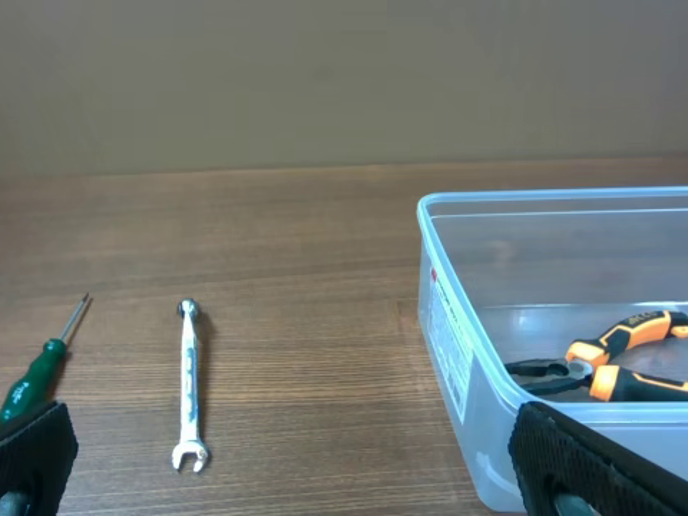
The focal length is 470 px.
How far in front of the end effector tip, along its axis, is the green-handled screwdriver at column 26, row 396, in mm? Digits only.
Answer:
154
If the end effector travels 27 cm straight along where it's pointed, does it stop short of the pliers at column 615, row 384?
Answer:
No
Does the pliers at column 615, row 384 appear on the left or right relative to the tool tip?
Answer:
right
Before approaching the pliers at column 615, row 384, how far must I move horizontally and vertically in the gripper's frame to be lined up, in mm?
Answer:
right: 193, down: 118
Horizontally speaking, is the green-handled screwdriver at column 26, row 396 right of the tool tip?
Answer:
No
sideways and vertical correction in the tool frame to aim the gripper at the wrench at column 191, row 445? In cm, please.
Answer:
left: 6.1, down: 14.3
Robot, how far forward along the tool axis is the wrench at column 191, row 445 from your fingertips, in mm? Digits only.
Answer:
124
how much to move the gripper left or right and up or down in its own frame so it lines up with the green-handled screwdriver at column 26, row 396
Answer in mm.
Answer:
left: 172, down: 135
